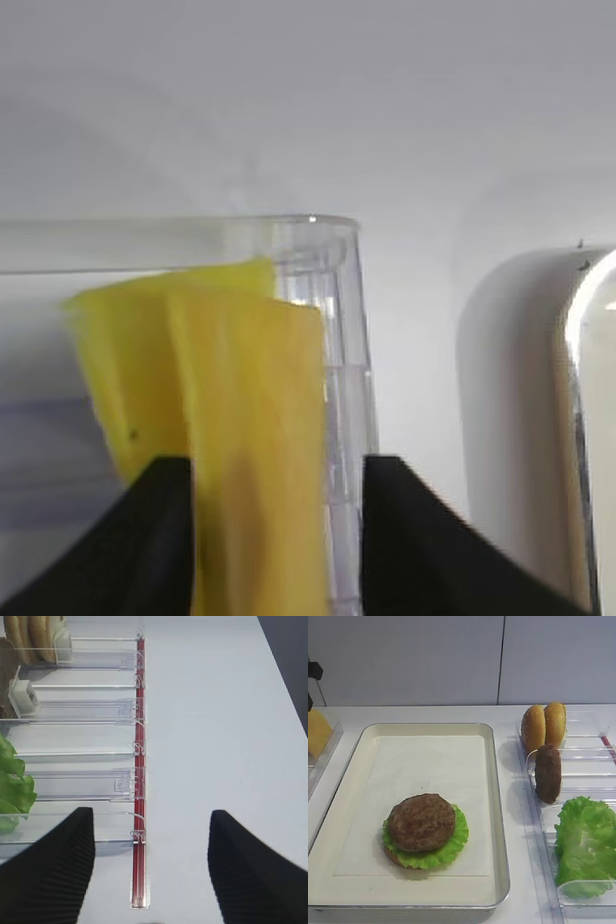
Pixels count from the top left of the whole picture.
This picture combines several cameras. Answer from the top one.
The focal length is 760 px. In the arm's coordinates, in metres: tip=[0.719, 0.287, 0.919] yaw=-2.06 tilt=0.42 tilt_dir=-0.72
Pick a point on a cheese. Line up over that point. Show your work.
Cheese: at (226, 466)
Going straight down, the gripper lands at: (271, 497)
Error right in the image ≈ -0.009 m
Error up in the image ≈ 0.006 m
Image right, in the arm's axes = (cos(yaw), sin(yaw)) = (cos(-2.06), sin(-2.06)) = (-0.470, -0.883)
Image up, in the arm's axes = (-sin(yaw), cos(yaw)) = (0.883, -0.470)
Move = error right × image right + error up × image up = -0.009 × (-0.470, -0.883) + 0.006 × (0.883, -0.470) = (0.010, 0.005) m
Goal = tip + move = (0.719, 0.287) + (0.010, 0.005) = (0.729, 0.292) m
Length of the move = √(0.010² + 0.005²) = 0.011 m
Lined up to begin with (within 0.02 m)? 0.011 < 0.02, so yes
